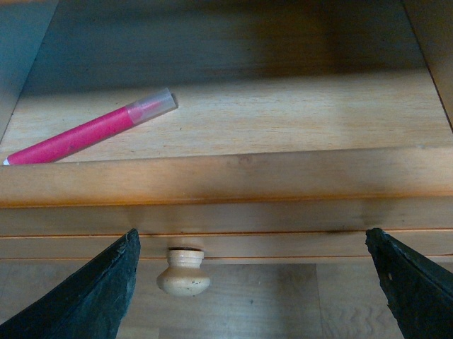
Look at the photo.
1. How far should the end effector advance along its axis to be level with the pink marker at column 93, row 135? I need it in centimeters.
Close to 10.2 centimeters.
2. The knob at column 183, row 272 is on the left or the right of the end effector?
Left, I think.
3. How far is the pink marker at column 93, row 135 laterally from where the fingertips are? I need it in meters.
Estimate: 0.099 meters to the left.
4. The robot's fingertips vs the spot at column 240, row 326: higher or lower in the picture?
The robot's fingertips are higher in the picture.
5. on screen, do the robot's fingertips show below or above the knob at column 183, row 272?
The robot's fingertips appear above the knob at column 183, row 272 in the picture.
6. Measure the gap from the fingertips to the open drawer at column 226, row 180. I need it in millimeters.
My estimate: 34 millimeters.
